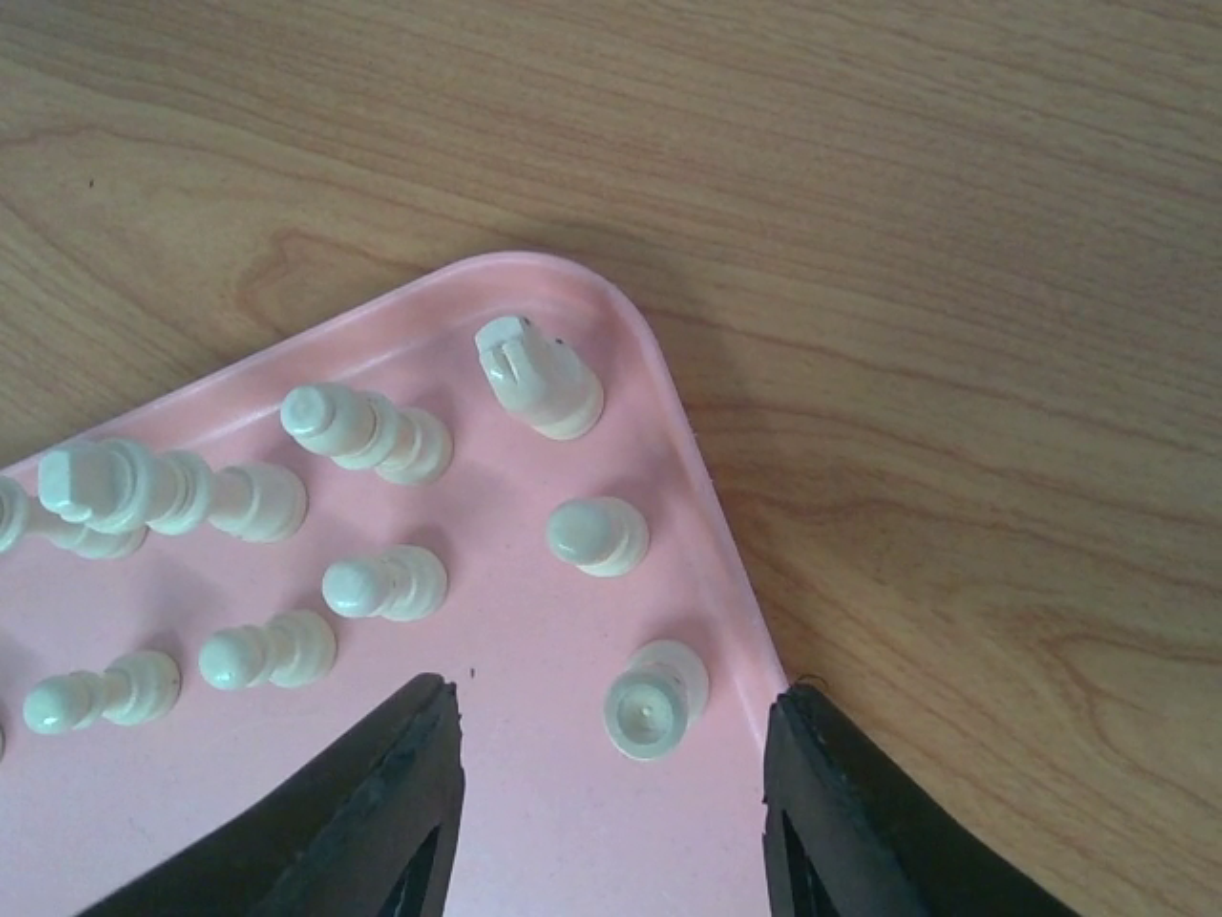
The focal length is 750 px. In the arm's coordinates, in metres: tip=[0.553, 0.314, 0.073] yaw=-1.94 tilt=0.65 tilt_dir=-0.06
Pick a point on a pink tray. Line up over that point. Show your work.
Pink tray: at (575, 830)
Spot straight below the gripper: (651, 697)
Gap right in the image ≈ -0.020 m
Gap up in the image ≈ -0.030 m
Image right, in the arm's axes = (cos(yaw), sin(yaw)) = (cos(-1.94), sin(-1.94)) = (-0.361, -0.933)
Image up, in the arm's axes = (-sin(yaw), cos(yaw)) = (0.933, -0.361)
Move = gap right × image right + gap up × image up = -0.020 × (-0.361, -0.933) + (-0.030) × (0.933, -0.361) = (-0.021, 0.029) m
New position = tip + move = (0.553, 0.314) + (-0.021, 0.029) = (0.532, 0.343) m
Length of the move = √((-0.021)² + 0.029²) = 0.036 m
Lined up before the move (within 0.02 m)? 0.036 ≥ 0.02, so no
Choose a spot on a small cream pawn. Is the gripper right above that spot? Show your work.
Small cream pawn: at (134, 692)
Spot straight below the gripper: (651, 697)
Gap right in the image ≈ -0.116 m
Gap up in the image ≈ -0.007 m
Image right, in the arm's axes = (cos(yaw), sin(yaw)) = (cos(-1.94), sin(-1.94)) = (-0.361, -0.933)
Image up, in the arm's axes = (-sin(yaw), cos(yaw)) = (0.933, -0.361)
Move = gap right × image right + gap up × image up = -0.116 × (-0.361, -0.933) + (-0.007) × (0.933, -0.361) = (0.035, 0.111) m
New position = tip + move = (0.553, 0.314) + (0.035, 0.111) = (0.588, 0.425) m
Length of the move = √(0.035² + 0.111²) = 0.116 m
Lined up (within 0.02 m)? 0.116 ≥ 0.02, so no
